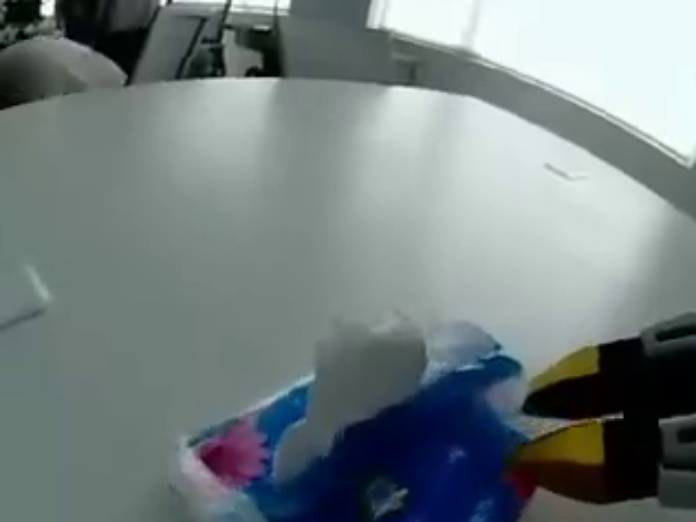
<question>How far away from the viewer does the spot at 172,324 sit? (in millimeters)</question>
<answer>227 mm.</answer>
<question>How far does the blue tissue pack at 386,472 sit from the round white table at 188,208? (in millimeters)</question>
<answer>269 mm.</answer>
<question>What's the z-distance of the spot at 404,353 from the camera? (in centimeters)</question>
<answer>12.6 cm.</answer>
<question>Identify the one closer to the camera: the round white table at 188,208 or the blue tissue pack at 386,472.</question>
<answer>The blue tissue pack.</answer>
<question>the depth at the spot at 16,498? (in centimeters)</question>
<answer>12.9 cm.</answer>
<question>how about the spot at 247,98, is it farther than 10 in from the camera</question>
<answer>Yes.</answer>
